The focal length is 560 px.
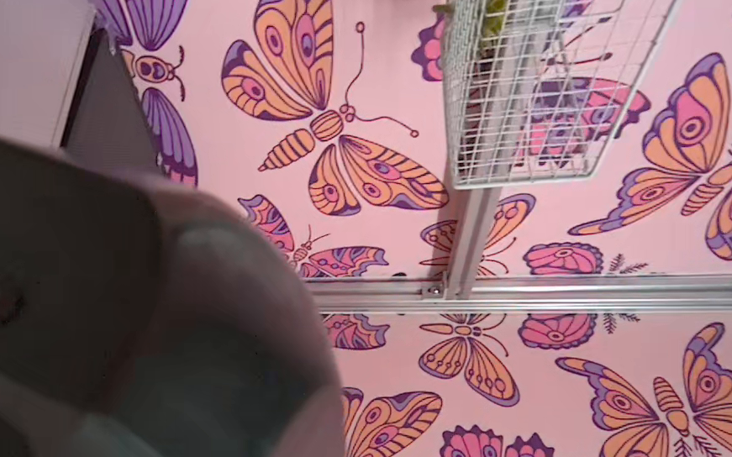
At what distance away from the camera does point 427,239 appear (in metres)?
0.77

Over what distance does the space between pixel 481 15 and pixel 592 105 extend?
0.655 ft

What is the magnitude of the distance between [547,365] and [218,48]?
556mm

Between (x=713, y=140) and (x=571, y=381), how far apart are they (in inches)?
11.48

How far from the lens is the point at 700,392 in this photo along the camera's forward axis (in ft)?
2.60

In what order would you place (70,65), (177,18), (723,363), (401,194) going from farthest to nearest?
(723,363) → (401,194) → (177,18) → (70,65)

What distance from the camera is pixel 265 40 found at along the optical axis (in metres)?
0.53

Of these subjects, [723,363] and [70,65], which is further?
[723,363]

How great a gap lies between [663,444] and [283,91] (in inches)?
23.06

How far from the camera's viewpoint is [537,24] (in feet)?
1.58

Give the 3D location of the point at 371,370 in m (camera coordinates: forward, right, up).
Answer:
(0.789, 0.003, -0.184)

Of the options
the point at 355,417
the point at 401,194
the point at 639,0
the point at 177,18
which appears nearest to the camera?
the point at 177,18

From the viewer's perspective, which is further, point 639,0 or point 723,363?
point 723,363

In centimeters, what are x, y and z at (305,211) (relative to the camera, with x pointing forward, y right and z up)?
(71.9, -8.1, 1.9)

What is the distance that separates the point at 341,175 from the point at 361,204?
54mm

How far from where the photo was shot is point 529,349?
81.3 cm

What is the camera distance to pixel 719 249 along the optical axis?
2.643 feet

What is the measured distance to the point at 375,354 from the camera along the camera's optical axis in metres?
0.80

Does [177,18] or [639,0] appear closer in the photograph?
[177,18]

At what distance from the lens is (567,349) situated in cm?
81.6

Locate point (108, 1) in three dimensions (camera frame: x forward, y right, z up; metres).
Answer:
(0.484, -0.226, 0.187)

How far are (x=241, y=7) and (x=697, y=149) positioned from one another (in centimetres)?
47.2

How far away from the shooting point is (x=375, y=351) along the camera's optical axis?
0.81 m
